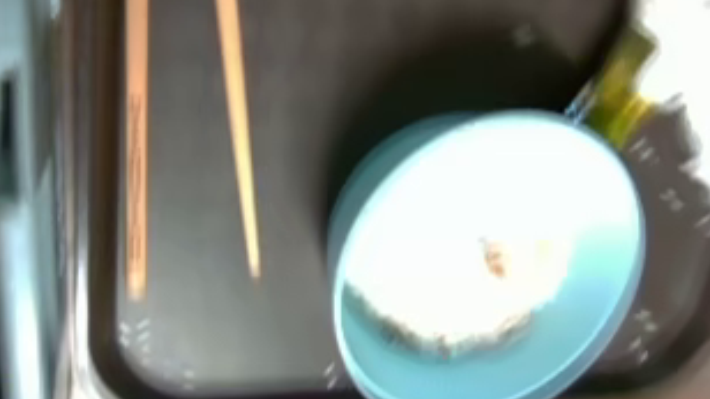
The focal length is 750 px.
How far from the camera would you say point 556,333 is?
31.0 centimetres

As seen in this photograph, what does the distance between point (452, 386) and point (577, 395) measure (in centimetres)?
9.1

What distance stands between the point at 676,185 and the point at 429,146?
6.12 inches

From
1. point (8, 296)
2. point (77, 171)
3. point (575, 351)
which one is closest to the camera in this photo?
point (8, 296)

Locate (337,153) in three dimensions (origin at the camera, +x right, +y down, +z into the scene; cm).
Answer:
(-0.7, -1.7, 28.4)

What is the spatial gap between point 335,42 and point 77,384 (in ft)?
0.521

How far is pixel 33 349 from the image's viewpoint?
169mm

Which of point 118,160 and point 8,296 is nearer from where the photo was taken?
point 8,296

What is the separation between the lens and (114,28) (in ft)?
0.793

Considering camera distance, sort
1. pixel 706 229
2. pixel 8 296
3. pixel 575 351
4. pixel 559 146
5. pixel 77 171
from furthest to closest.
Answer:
pixel 706 229, pixel 575 351, pixel 559 146, pixel 77 171, pixel 8 296

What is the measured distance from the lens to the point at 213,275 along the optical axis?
0.929ft

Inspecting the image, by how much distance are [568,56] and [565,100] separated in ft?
0.057

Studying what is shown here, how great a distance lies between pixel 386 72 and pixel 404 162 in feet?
0.159

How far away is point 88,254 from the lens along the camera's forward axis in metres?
0.255

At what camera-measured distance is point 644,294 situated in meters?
0.363

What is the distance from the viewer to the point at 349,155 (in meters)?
0.287

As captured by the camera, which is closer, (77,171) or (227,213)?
(77,171)

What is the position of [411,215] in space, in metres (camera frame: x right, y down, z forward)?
(0.020, 0.006, 0.287)

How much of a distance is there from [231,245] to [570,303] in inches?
5.47

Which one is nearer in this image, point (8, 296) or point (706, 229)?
point (8, 296)

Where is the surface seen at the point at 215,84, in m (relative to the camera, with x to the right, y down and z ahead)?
(-0.049, -0.040, 0.260)

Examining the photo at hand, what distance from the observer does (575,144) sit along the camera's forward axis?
266 millimetres

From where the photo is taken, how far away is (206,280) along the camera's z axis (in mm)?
282
